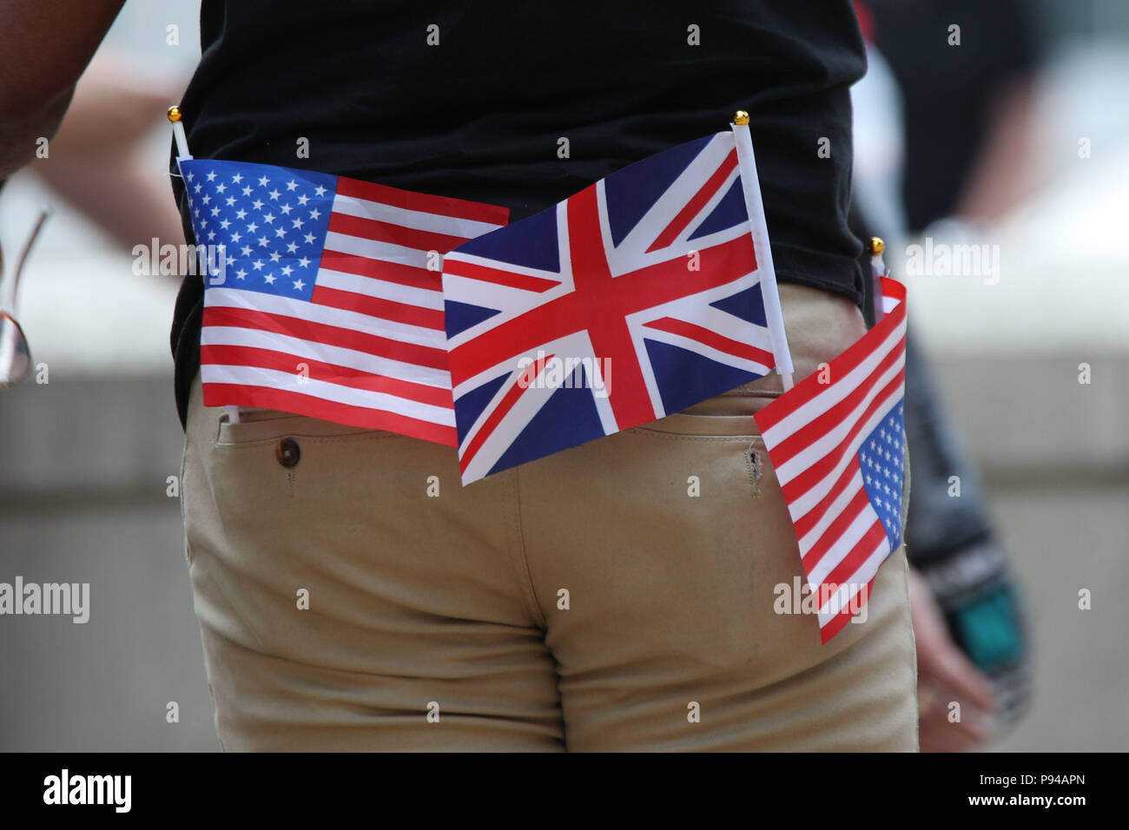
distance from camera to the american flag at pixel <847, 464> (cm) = 104.9
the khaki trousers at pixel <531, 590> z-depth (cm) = 99.6
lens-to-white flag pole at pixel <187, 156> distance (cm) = 107.1
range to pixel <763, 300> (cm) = 99.3
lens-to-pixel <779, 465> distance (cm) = 98.5
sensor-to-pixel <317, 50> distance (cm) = 100.6
